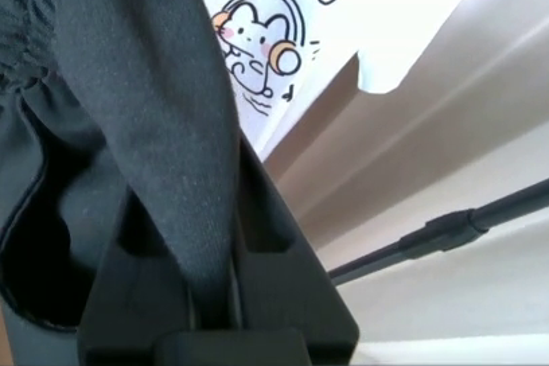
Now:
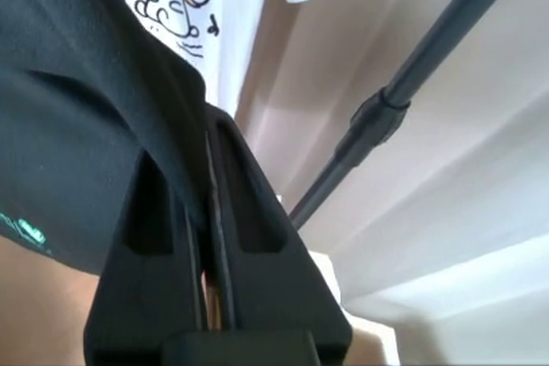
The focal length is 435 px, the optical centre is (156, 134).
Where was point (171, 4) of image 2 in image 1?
[252, 63]
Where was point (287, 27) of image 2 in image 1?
[339, 106]
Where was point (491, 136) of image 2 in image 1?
[498, 236]
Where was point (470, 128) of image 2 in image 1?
hidden
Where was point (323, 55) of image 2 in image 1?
[363, 131]
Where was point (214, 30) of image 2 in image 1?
[288, 97]
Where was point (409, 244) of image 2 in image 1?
[396, 307]
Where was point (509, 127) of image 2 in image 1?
[517, 233]
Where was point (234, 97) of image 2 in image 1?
[272, 148]
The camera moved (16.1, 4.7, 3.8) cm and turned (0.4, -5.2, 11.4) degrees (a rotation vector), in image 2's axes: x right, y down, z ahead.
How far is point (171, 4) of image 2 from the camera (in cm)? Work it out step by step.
Same point in image 1: (252, 63)
Lens distortion: small
Without the rotation = (252, 63) rotated by (-0.4, 5.2, -11.4) degrees = (278, 43)
Shift in x = 278 - 171 = 107 px
Pixels from centre = 278 - 156 = 122 px
Depth = (focal length × move right - pixels from centre × move ahead) / shift = (435 × 16.1 - 122 × 3.8) / 107 = (7003.5 - 463.6) / 107 = 6539.9 / 107 = 61.1 cm
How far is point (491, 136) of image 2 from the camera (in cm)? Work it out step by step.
Same point in image 1: (498, 236)
Lens distortion: too large to triangulate
Depth by eye ≈ 57.3 cm
